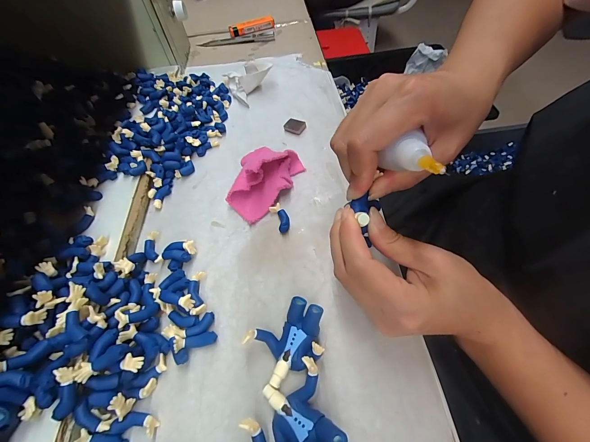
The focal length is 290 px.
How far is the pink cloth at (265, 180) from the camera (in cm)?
28.0
